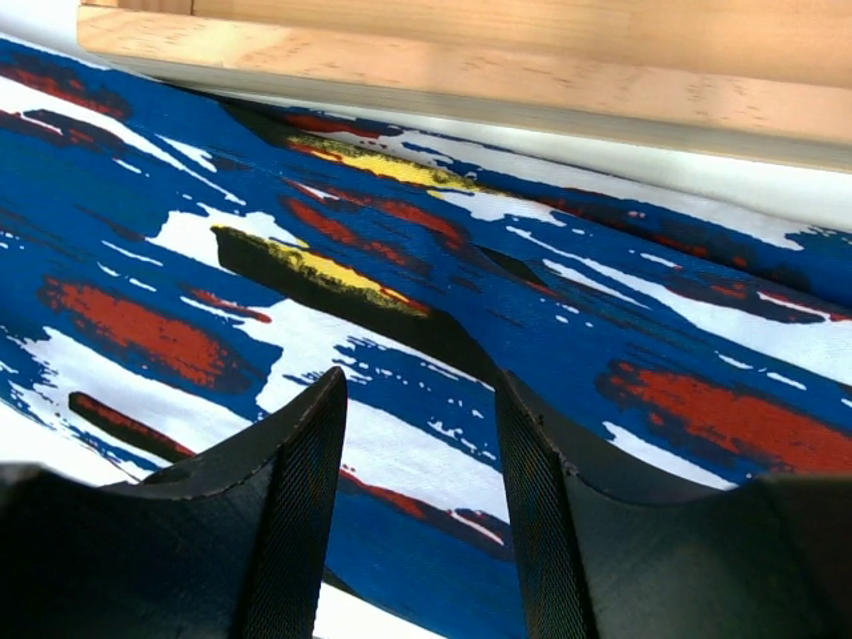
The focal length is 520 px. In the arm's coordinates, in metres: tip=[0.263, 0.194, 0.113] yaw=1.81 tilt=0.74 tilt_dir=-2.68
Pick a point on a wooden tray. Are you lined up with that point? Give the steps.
Wooden tray: at (752, 63)
Going straight down, the gripper lands at: (459, 331)
Offset right in the picture ≈ 0.112 m
Offset up in the picture ≈ 0.109 m
Picture right, in the arm's axes = (cos(yaw), sin(yaw)) = (cos(1.81), sin(1.81)) = (-0.237, 0.972)
Picture up, in the arm's axes = (-sin(yaw), cos(yaw)) = (-0.972, -0.237)
Move = offset right · picture right + offset up · picture up = 0.112 · (-0.237, 0.972) + 0.109 · (-0.972, -0.237) = (-0.132, 0.083) m
New position = tip + move = (0.263, 0.194) + (-0.132, 0.083) = (0.131, 0.277) m
Length of the move = √((-0.132)² + 0.083²) = 0.156 m
Lined up (within 0.02 m)? 0.156 ≥ 0.02, so no
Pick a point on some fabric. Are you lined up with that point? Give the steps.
Fabric: at (360, 212)
Going straight down, the gripper lands at: (459, 331)
Offset right in the picture ≈ -0.046 m
Offset up in the picture ≈ 0.051 m
Picture right, in the arm's axes = (cos(yaw), sin(yaw)) = (cos(1.81), sin(1.81)) = (-0.237, 0.972)
Picture up, in the arm's axes = (-sin(yaw), cos(yaw)) = (-0.972, -0.237)
Move = offset right · picture right + offset up · picture up = -0.046 · (-0.237, 0.972) + 0.051 · (-0.972, -0.237) = (-0.039, -0.057) m
New position = tip + move = (0.263, 0.194) + (-0.039, -0.057) = (0.224, 0.137) m
Length of the move = √((-0.039)² + (-0.057)²) = 0.069 m
Lined up (within 0.02 m)? 0.069 ≥ 0.02, so no
